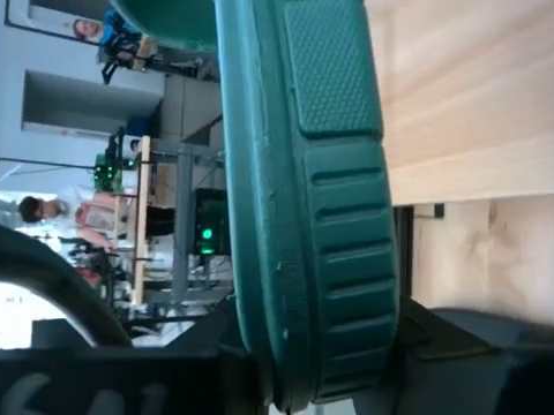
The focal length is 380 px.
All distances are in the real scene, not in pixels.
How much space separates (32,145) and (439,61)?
3.97 meters

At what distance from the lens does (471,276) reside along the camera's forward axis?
38.3cm

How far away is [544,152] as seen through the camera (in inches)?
7.66

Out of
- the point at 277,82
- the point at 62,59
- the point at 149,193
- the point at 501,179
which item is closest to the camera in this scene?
the point at 277,82

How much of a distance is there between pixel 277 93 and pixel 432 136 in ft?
0.75

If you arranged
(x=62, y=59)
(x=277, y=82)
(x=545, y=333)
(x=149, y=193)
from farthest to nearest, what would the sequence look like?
1. (x=62, y=59)
2. (x=149, y=193)
3. (x=545, y=333)
4. (x=277, y=82)

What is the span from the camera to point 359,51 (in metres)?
0.06

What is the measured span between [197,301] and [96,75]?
8.249 ft

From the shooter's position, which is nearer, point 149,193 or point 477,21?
point 477,21

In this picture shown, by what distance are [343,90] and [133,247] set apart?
115.10 inches

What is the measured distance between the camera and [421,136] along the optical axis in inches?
10.53

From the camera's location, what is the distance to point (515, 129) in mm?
209

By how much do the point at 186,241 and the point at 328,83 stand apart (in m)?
2.82

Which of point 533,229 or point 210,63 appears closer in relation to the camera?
point 533,229

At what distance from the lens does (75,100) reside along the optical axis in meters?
3.78

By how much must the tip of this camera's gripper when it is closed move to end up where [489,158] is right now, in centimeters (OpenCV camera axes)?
(11.6, -4.9, 11.1)

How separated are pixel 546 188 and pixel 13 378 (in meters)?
0.23

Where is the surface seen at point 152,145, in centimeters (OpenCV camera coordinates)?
(-93.8, -46.5, 281.1)

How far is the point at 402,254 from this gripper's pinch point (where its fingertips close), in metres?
0.39

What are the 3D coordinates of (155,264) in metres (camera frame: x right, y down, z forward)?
(-0.965, 0.452, 2.938)

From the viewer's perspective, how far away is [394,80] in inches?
11.69

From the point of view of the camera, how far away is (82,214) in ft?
10.06

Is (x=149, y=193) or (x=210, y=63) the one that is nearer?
(x=149, y=193)

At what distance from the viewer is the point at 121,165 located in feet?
9.52

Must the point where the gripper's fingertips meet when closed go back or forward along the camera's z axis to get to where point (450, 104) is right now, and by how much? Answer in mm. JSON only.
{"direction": "forward", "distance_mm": 138}

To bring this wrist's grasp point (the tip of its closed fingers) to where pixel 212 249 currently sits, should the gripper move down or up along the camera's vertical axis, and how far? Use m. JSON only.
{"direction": "down", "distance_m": 0.300}

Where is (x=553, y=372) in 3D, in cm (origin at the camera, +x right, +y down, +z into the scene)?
(2.7, 1.6, 3.6)
